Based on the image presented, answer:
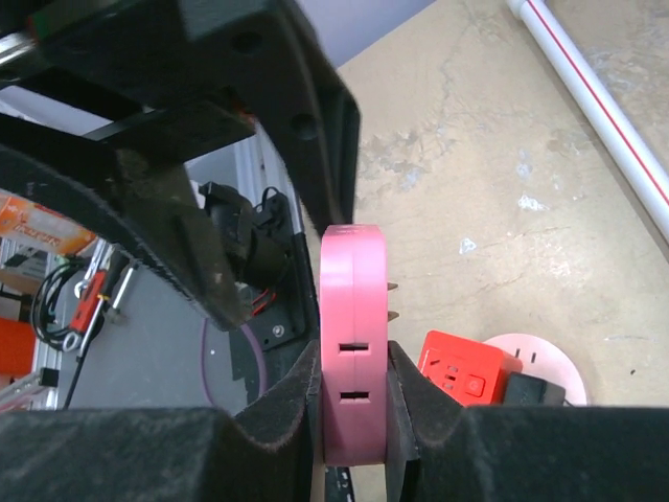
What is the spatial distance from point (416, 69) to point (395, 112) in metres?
0.061

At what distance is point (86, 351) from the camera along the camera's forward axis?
726 millimetres

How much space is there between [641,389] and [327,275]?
12.83 inches

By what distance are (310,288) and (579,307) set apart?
28.4cm

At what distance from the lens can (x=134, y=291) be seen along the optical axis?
720mm

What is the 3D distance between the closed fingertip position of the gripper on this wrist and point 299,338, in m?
0.372

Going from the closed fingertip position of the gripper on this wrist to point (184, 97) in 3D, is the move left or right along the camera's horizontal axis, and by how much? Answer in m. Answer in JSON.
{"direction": "left", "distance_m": 0.058}

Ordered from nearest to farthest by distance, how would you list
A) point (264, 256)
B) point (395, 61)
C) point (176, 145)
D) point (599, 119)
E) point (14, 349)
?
point (176, 145)
point (599, 119)
point (264, 256)
point (395, 61)
point (14, 349)

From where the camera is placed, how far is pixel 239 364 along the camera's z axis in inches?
21.47

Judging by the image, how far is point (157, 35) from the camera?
0.120 m

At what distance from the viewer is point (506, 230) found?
42.0 centimetres

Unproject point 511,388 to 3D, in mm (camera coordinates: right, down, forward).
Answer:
(120, 93, 299)

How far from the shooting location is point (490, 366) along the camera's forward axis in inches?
11.90

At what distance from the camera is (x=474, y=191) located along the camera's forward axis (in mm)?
453

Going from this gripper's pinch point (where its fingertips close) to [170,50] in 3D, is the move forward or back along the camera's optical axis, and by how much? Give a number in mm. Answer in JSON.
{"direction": "back", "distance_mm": 19}

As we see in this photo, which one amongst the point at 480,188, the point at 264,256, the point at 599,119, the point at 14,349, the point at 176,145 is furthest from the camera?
the point at 14,349

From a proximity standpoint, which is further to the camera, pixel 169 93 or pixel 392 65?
pixel 392 65

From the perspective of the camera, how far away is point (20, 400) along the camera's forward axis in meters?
0.771

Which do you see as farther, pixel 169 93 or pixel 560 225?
pixel 560 225

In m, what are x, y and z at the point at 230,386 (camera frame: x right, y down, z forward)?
(-0.122, 0.160, 0.542)

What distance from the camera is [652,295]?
1.098ft

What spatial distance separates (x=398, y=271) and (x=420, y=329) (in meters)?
0.068

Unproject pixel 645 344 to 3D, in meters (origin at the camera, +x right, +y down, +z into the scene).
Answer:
(0.237, 0.071, 0.327)

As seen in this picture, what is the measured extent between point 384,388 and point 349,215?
0.358 feet

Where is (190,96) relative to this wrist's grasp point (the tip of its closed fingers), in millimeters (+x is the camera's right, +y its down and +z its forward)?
(-56, -80, 9)

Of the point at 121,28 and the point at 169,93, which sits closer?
the point at 121,28

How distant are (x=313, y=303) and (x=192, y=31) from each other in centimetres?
42.8
